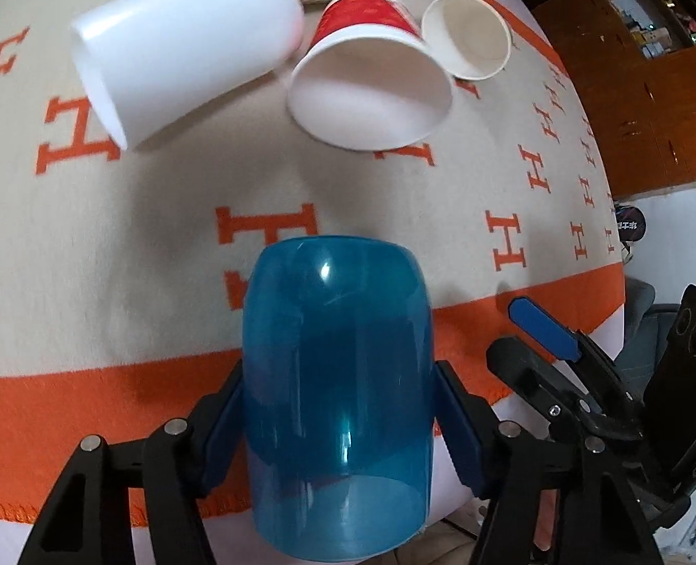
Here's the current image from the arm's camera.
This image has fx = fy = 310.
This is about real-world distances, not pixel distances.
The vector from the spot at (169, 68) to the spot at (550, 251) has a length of 30.5 cm.
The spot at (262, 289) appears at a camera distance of 8.9 cm.
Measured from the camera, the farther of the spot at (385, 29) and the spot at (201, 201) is the spot at (201, 201).
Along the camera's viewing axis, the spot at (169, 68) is 7.3 cm out.
